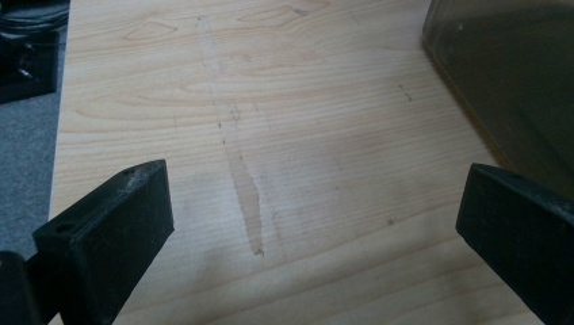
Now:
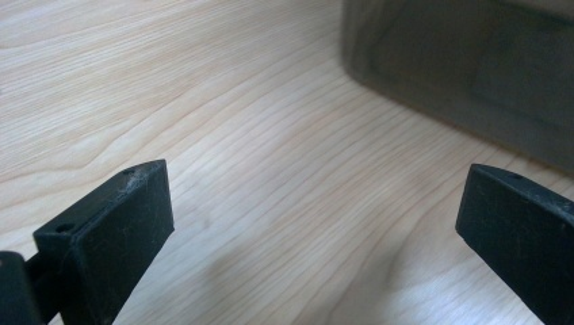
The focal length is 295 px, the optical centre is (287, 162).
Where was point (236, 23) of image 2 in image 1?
out of view
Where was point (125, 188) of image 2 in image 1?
on the gripper
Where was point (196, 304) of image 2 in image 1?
out of view
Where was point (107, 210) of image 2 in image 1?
on the gripper
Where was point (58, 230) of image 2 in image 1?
on the gripper
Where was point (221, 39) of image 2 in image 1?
out of view
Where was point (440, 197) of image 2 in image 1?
out of view
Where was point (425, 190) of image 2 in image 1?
out of view
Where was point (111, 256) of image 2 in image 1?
on the gripper
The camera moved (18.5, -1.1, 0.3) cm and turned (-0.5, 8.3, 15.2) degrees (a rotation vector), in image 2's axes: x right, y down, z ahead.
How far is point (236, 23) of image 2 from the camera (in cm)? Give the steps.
Match in image 1: out of view, so can't triangulate
Depth ~ 18.7 cm
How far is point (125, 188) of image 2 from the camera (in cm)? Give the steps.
Match in image 1: it moves with the camera, so can't triangulate
Depth ~ 6.5 cm
